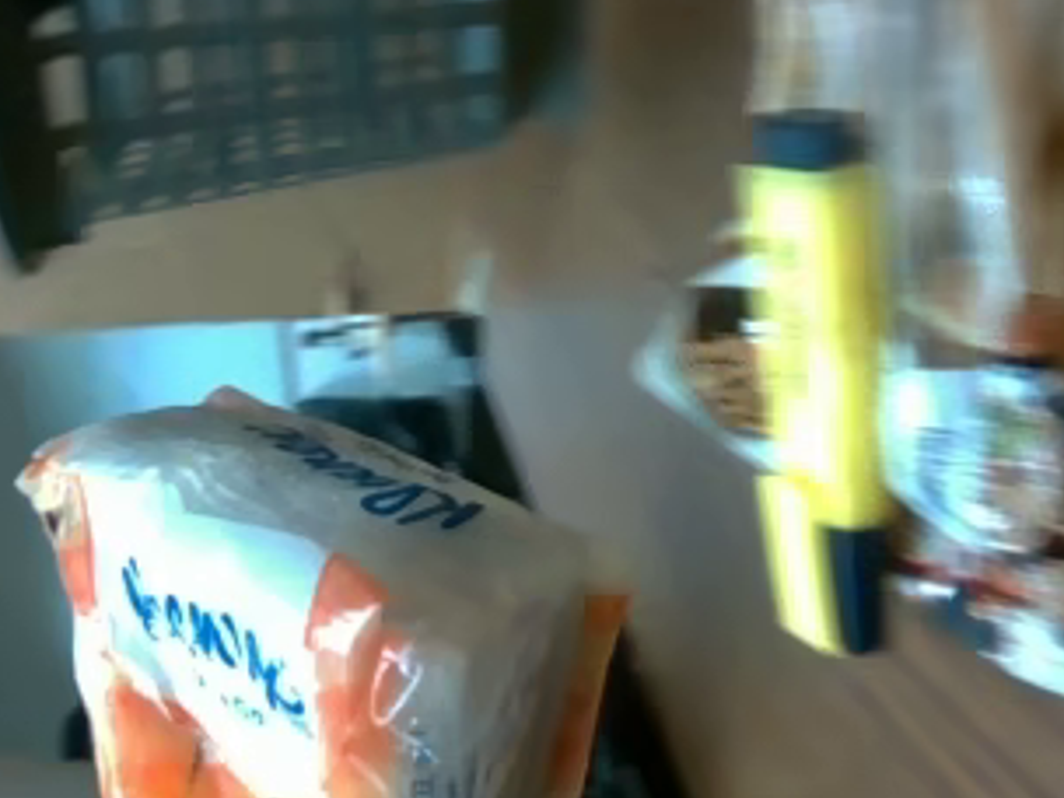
depth from camera for the yellow highlighter at (810, 187)
About 209 mm.

The yellow highlighter at (810, 187), length end to end?
About 113 mm.

